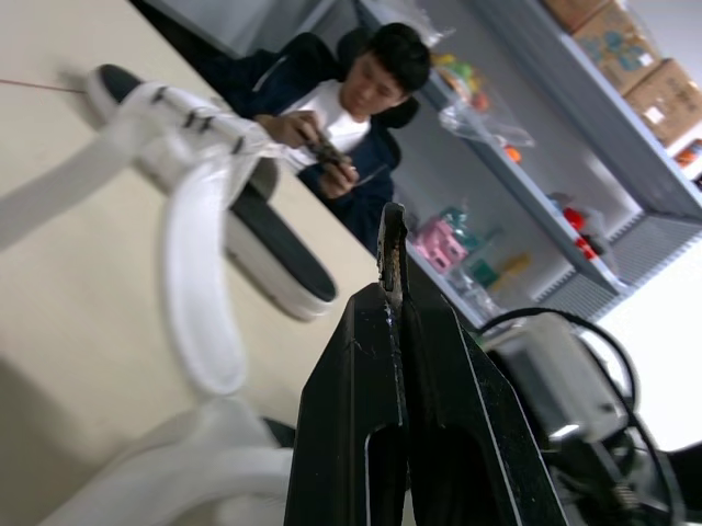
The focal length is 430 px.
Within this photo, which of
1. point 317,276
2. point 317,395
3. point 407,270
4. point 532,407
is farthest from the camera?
point 317,276

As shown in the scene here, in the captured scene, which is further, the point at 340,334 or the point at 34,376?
the point at 34,376

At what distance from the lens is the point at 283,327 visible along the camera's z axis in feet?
1.102

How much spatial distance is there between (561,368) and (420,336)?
110mm

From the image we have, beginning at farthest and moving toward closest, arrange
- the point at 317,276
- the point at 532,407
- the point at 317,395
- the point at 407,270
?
1. the point at 317,276
2. the point at 532,407
3. the point at 407,270
4. the point at 317,395

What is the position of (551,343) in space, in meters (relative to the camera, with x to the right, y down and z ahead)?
(0.073, 0.030, 0.158)

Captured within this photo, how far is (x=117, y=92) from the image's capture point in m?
0.333

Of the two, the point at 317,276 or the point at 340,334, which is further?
the point at 317,276

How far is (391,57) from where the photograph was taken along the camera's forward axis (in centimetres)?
108.5

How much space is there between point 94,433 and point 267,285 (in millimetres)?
184

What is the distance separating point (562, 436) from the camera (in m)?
0.148

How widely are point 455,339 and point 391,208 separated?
0.038 meters

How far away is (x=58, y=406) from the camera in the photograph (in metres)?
0.157

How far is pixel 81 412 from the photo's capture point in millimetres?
162

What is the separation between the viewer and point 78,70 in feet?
1.170

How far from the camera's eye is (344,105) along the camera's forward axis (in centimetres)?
119.1

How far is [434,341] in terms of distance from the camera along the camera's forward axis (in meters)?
0.069

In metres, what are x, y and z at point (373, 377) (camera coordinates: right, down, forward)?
(0.003, 0.017, 0.062)

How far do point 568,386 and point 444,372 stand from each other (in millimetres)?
112

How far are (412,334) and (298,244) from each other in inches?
13.13

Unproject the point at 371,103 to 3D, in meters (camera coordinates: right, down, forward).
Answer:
(0.048, -0.433, 1.178)

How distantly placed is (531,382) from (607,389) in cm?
2.9
